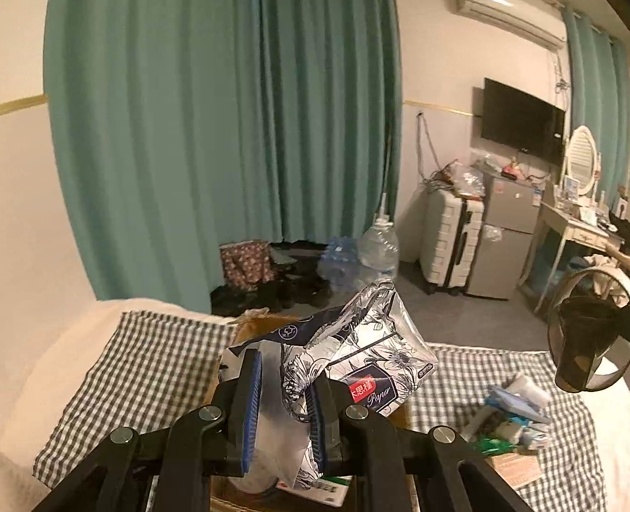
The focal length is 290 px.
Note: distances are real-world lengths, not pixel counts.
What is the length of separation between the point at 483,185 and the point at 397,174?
1.934 ft

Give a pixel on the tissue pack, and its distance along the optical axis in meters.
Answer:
(366, 357), 0.141 meters

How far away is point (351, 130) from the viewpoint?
71.26 inches

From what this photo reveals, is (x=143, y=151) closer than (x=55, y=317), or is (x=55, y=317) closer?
(x=55, y=317)

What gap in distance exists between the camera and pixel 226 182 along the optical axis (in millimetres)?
1490

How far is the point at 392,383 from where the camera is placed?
13.6cm

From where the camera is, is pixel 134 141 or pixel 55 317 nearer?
pixel 55 317

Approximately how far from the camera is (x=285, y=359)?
4.59 inches

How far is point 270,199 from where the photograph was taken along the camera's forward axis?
2033 millimetres

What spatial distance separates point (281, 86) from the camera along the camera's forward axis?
1.708 meters

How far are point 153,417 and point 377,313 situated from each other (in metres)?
0.429

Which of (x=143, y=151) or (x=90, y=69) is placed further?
(x=143, y=151)

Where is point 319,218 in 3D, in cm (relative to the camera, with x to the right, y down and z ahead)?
(3.5, -27.4, 213.2)

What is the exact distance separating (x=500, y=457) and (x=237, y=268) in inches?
60.96

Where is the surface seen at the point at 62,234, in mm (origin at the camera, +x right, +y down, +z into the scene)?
(-555, -65, 464)

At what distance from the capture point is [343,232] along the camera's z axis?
215.8cm

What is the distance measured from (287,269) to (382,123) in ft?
3.821

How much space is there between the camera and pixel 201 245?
4.266ft
